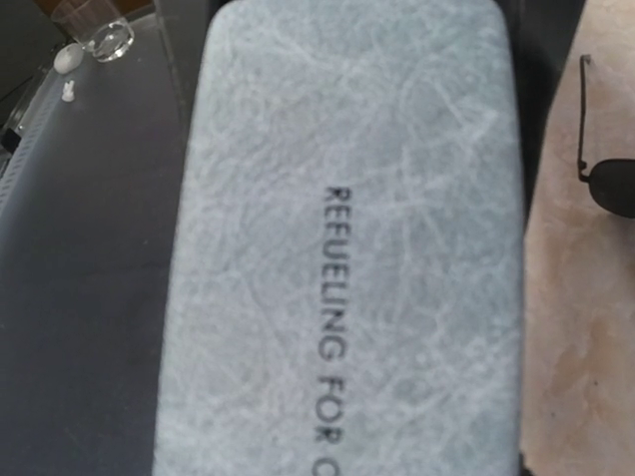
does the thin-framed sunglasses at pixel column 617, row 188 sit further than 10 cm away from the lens Yes
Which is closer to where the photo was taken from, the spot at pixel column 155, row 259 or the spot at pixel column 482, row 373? The spot at pixel column 482, row 373
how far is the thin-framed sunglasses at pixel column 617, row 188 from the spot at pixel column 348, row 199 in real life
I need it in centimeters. 23.3 cm
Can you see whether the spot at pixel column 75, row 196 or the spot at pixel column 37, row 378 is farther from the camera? The spot at pixel column 75, row 196
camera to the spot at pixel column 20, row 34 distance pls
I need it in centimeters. 248.3 cm
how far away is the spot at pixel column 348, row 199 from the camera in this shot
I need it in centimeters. 9.2 cm
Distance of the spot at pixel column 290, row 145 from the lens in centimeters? 9.5 cm
